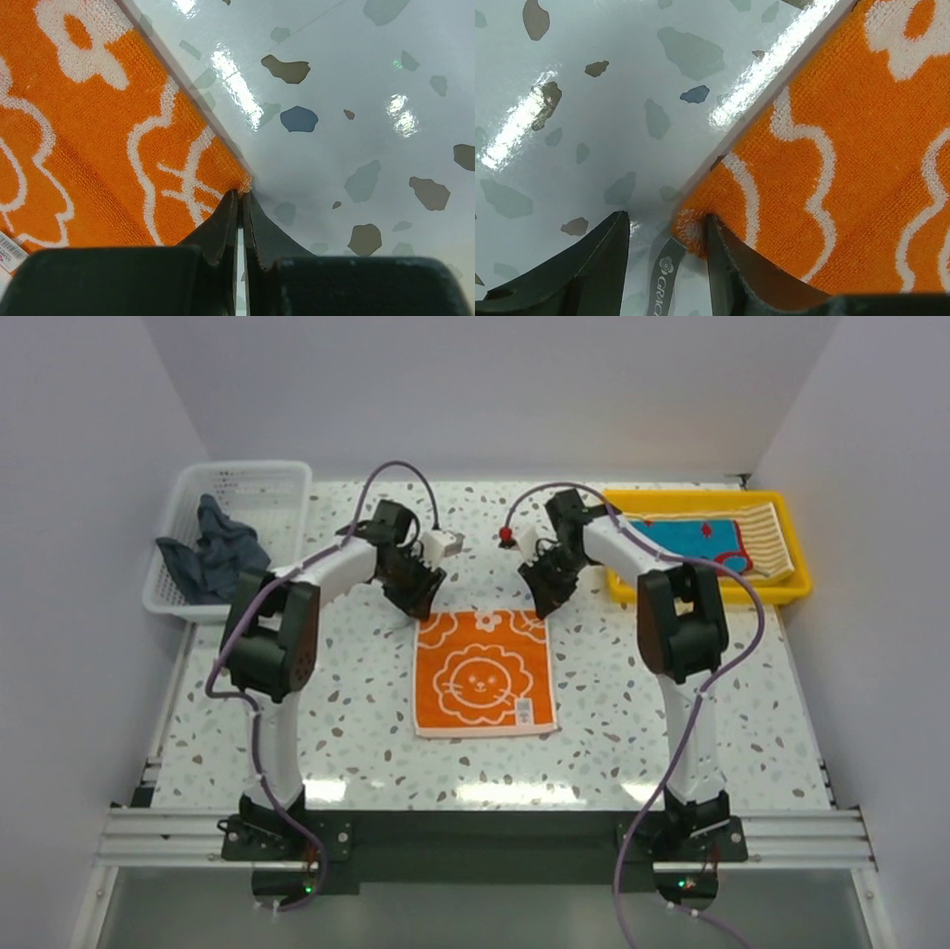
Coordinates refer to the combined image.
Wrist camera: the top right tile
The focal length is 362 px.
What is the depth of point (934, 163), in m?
0.16
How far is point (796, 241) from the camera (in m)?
0.16
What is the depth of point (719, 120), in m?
0.14
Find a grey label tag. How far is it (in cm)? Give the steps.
Position in the image: (661, 299)
Opposite edges: (648, 301), (670, 305)
Span in the image = √((670 - 648)² + (305 - 301)²) = 22 px
Real span ≈ 1.0 cm
Distance from the camera = focal length × real span / span in the image = 362 × 1.0 / 22 = 16.5 cm
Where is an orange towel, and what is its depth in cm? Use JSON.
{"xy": [865, 147], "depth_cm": 15.0}
